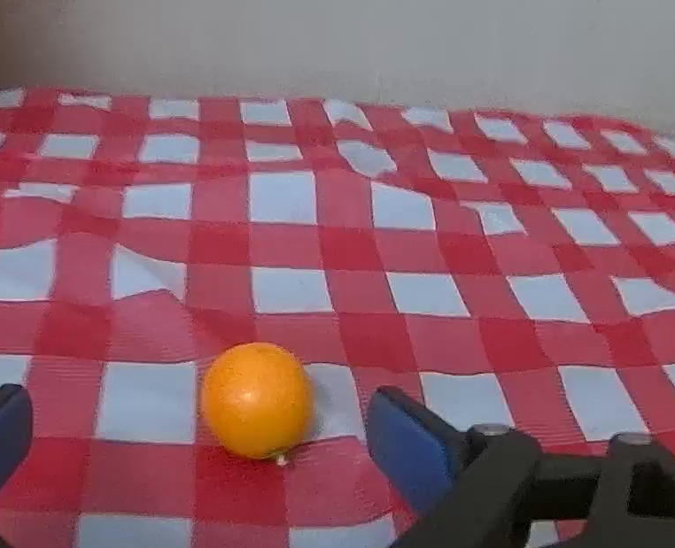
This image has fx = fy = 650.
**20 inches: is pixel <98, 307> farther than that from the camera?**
No

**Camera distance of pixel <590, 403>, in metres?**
0.224 metres

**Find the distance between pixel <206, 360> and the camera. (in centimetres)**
21.1 centimetres

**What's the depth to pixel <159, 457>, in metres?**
0.178 metres

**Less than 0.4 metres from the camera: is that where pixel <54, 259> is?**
Yes

